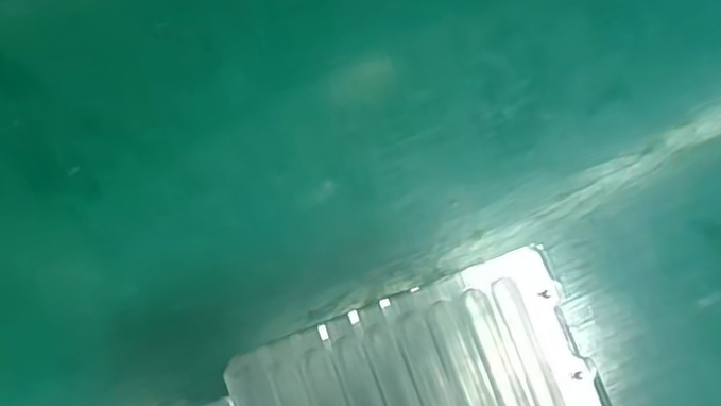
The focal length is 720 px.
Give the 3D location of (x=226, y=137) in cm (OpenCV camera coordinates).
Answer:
(-5.2, -2.5, 28.5)

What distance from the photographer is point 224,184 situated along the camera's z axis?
28.1 cm

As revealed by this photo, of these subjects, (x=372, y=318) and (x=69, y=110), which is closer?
(x=372, y=318)

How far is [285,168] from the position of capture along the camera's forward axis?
28.1cm

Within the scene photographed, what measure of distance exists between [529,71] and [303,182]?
0.098 meters

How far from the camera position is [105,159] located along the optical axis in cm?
28.5

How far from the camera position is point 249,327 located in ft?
0.872

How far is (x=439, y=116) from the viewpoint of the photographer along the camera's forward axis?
281mm

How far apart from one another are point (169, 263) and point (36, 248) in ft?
0.171

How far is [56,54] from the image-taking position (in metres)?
0.294

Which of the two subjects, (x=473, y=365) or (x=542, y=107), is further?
(x=542, y=107)

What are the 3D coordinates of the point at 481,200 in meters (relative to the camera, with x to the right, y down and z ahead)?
(0.046, -0.001, 0.272)

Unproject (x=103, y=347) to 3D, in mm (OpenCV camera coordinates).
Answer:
(-95, 53, 271)

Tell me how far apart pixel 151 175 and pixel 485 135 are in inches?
5.10

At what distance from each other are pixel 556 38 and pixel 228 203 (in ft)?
0.471

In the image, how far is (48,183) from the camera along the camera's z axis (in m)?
0.284

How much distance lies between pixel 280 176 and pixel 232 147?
0.074 feet

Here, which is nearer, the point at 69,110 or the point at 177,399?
the point at 177,399

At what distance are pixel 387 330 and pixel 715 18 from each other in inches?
7.14

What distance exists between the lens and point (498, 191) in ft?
0.894

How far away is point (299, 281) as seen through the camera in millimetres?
268
